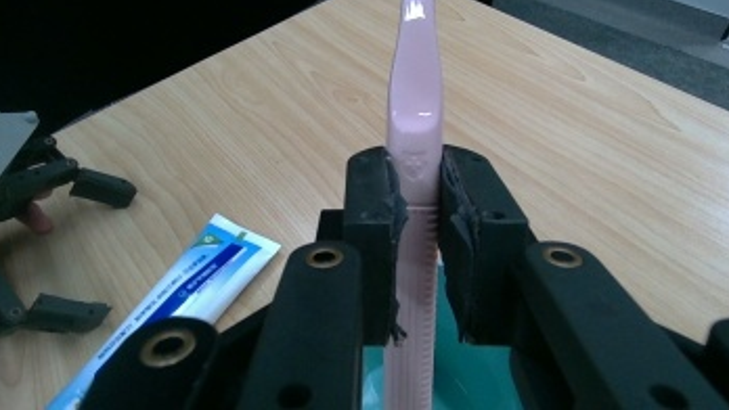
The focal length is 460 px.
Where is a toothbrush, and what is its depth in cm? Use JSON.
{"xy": [413, 268], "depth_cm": 9.5}
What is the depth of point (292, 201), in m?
0.338
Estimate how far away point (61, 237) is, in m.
0.337
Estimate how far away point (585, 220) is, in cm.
30.3
